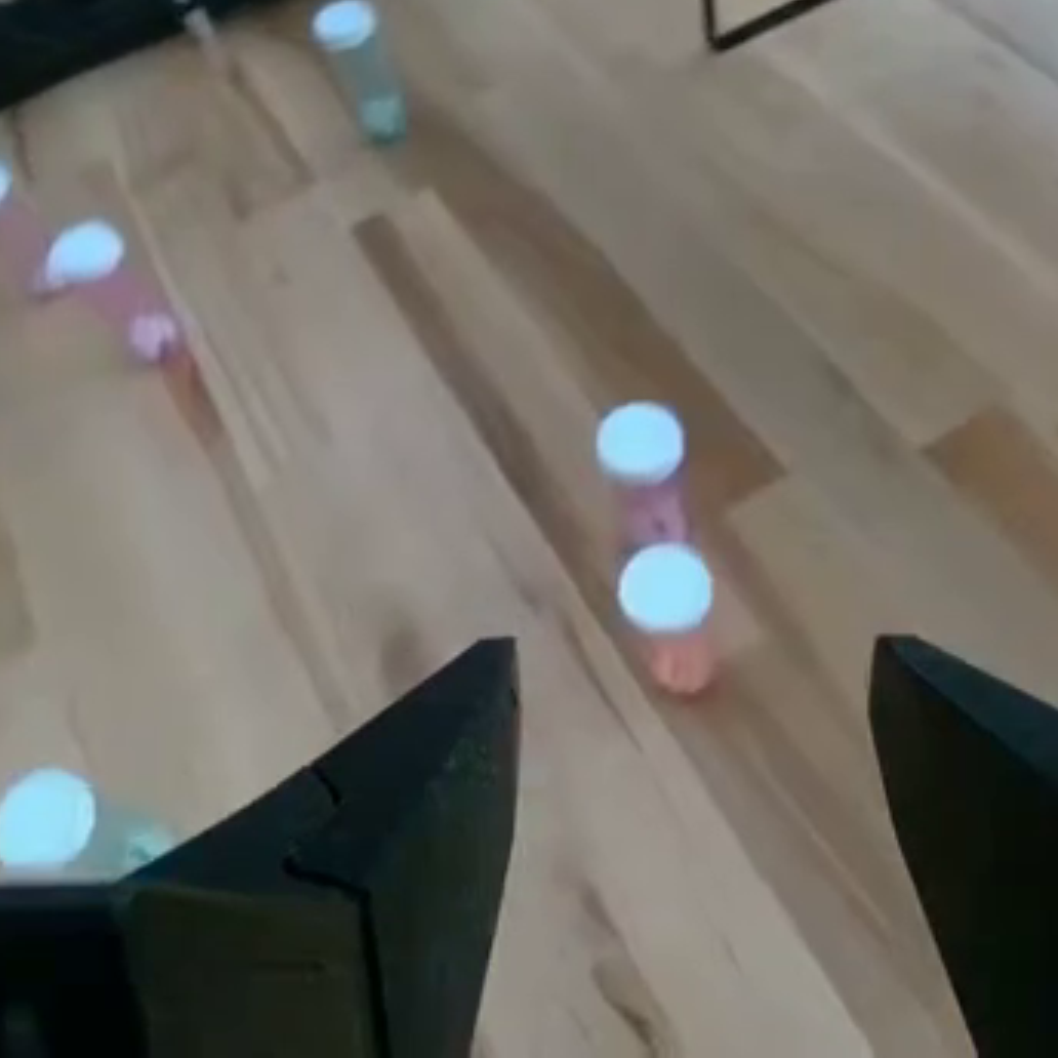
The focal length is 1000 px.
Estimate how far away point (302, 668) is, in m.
0.353
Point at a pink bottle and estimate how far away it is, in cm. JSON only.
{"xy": [668, 579], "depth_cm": 28.3}
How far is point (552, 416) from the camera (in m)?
0.397
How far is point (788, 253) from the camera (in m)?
0.426
